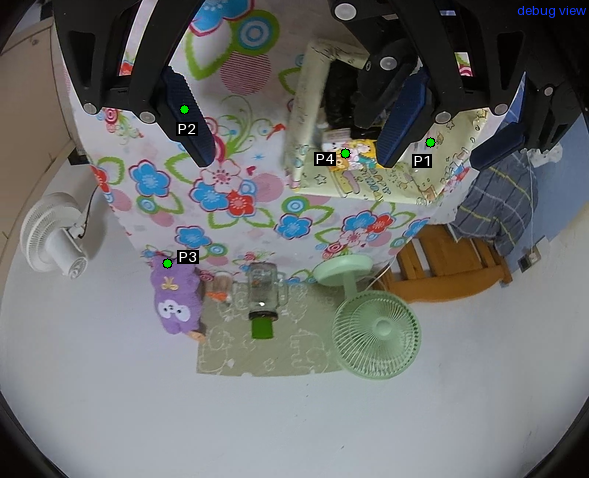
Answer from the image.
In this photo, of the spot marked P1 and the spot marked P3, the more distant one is the spot marked P3.
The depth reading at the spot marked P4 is 229 millimeters.
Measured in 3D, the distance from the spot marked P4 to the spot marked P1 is 136 millimeters.
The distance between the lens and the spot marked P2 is 73 millimeters.
